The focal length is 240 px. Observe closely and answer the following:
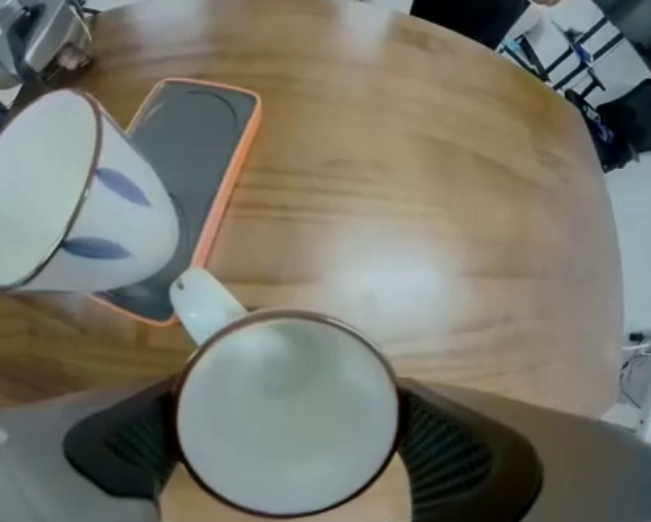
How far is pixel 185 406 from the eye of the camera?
0.191ft

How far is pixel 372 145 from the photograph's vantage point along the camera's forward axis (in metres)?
0.199

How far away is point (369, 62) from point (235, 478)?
337 millimetres

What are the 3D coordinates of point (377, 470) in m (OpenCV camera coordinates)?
(0.020, 0.072, 0.066)

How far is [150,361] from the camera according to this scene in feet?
0.446

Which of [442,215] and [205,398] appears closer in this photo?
[205,398]

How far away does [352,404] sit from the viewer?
0.233ft

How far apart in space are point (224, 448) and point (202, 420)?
1.2 centimetres

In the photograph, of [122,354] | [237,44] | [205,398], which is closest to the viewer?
[205,398]

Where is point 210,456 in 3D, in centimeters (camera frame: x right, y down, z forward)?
(-3.5, 6.3, 5.7)

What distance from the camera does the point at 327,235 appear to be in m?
0.179

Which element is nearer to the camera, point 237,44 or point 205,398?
point 205,398

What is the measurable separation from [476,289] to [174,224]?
25.1 centimetres

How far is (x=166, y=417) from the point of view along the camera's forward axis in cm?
5.8

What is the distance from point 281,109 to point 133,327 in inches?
8.49

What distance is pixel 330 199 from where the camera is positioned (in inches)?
7.24

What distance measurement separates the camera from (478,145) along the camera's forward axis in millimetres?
230

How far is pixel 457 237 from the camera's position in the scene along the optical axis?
0.675ft

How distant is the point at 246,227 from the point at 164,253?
61 millimetres

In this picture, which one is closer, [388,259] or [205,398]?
[205,398]

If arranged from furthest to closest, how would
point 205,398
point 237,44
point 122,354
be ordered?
point 237,44
point 122,354
point 205,398

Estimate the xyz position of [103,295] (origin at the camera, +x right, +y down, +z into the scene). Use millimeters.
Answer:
(-149, 24, 119)

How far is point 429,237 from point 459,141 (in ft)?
0.396
